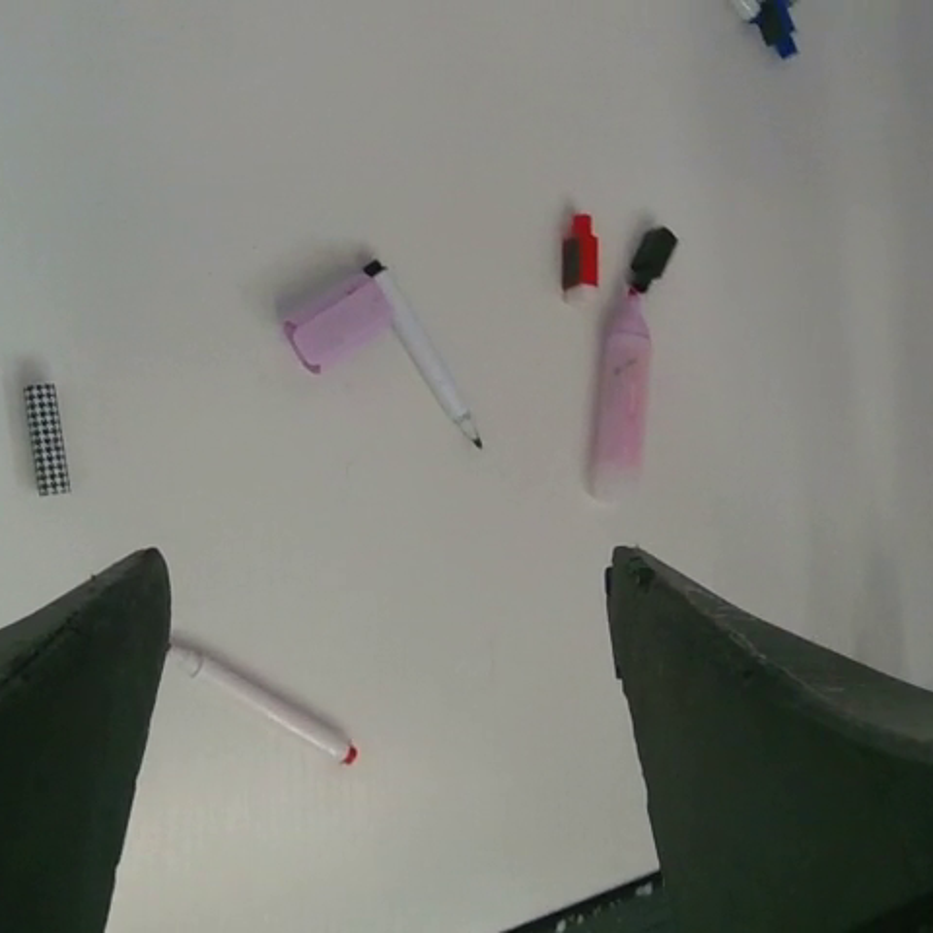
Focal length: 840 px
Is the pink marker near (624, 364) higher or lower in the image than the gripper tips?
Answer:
higher
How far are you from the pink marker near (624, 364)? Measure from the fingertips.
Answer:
26.6 cm
